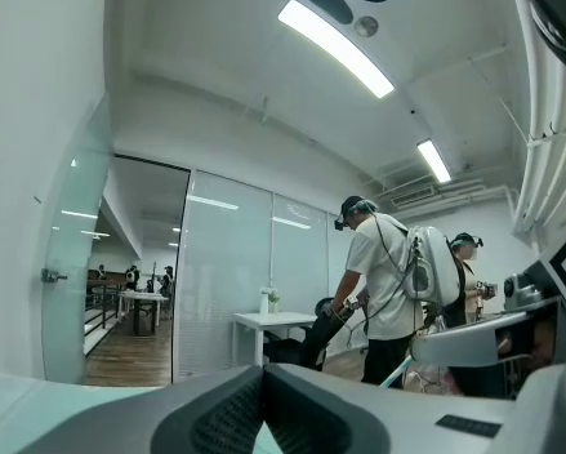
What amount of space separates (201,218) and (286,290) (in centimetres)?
136.6

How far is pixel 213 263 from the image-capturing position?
1941 mm

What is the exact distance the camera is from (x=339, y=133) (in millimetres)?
2984

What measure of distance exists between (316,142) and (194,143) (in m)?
2.01

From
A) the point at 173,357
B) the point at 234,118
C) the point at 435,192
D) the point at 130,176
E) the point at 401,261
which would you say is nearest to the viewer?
the point at 401,261

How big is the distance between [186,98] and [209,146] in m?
0.78

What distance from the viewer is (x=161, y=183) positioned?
7.390 feet

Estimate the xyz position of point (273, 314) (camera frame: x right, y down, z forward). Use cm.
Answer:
(-8.9, 93.1, 194.0)

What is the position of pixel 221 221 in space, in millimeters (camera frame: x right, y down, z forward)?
(-688, -78, 2129)

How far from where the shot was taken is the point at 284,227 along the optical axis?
2644mm

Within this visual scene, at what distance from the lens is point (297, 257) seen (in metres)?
2.65

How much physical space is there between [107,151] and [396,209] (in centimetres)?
527.1

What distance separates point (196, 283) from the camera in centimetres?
177.8

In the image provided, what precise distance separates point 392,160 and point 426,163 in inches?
27.71

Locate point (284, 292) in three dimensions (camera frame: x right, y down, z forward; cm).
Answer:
(2.4, 82.4, 237.3)

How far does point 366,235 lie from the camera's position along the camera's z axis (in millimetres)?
1054

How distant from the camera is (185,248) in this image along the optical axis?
71.25 inches

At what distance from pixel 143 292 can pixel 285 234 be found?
292.6 cm

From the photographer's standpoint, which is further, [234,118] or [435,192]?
[435,192]

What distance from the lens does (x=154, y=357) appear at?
1844 mm

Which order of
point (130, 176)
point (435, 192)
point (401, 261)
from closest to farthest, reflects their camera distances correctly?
point (401, 261), point (130, 176), point (435, 192)

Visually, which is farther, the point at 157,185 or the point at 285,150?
the point at 285,150

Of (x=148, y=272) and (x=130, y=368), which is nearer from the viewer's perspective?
(x=130, y=368)
